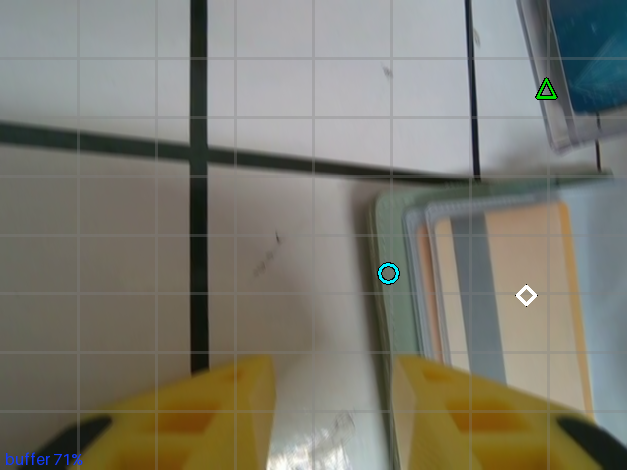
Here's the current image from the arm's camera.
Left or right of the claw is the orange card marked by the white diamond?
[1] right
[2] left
[1]
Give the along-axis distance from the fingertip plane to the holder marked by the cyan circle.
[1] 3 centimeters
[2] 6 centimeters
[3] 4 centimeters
[1]
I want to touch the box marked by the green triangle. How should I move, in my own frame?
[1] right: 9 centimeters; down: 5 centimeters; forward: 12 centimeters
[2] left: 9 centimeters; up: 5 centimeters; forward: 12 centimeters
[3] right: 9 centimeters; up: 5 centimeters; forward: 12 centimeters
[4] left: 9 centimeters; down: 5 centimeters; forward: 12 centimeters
[3]
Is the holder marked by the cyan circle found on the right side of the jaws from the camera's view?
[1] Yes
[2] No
[1]
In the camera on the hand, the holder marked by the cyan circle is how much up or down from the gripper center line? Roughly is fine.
Up: 1 centimeter.
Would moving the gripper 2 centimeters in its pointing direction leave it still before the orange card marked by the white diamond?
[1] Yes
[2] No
[1]
